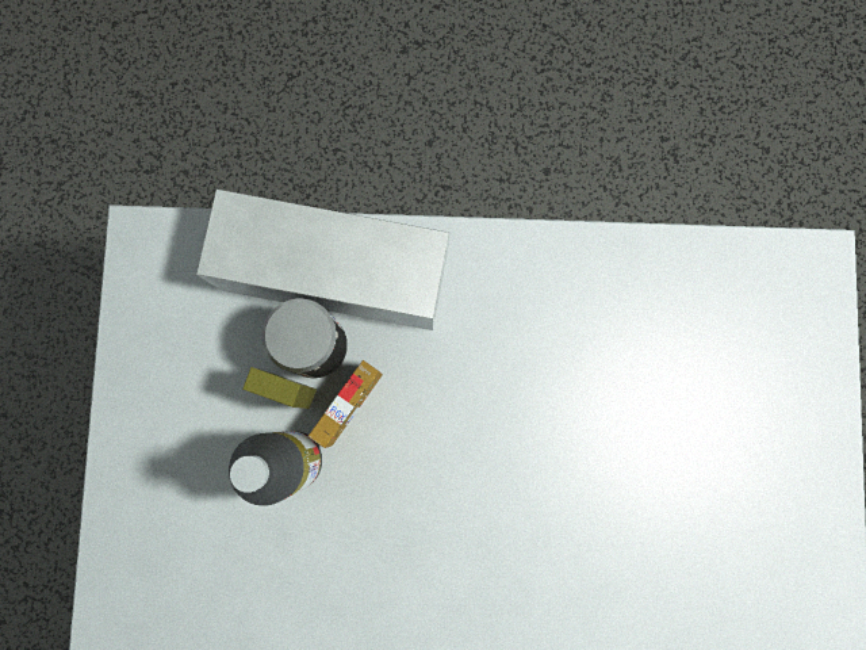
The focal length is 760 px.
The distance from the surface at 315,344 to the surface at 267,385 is 2.4 inches.
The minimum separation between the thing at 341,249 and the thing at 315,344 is 0.2 inches.
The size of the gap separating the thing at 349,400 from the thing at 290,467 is 0.2 inches.
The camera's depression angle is 83°.
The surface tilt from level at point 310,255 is 0°.
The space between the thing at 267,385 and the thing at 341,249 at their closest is 3.2 inches.
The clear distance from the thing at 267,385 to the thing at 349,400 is 0.9 inches.
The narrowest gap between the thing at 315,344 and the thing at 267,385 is 0.3 inches.
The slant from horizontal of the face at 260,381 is 0°.
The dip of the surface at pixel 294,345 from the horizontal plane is 0°.
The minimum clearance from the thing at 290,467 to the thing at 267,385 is 1.1 inches.
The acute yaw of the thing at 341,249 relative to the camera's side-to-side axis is 11°.
